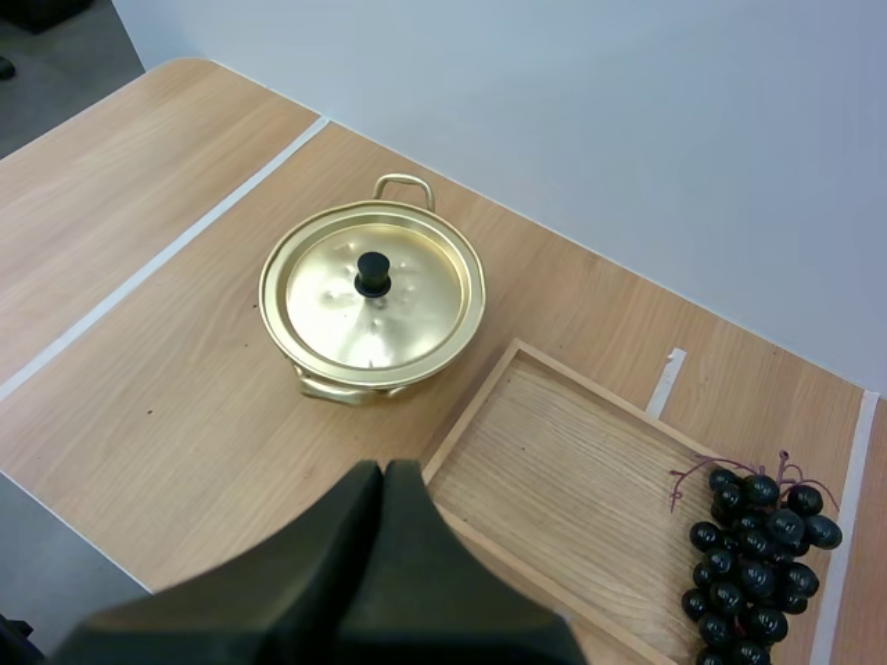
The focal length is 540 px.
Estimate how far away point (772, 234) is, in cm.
42.0
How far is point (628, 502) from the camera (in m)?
0.404
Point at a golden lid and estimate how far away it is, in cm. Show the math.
Pixel: (326, 306)
Opposite edges: (281, 349), (465, 239)
Apparent size = sqrt((465 - 281)^2 + (349 - 239)^2) = 214 px
Real size ≈ 16.6 cm
Distance from the camera = focal length * real size / apparent size = 540 * 16.6 / 214 = 41.9 cm
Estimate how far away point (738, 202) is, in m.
0.416
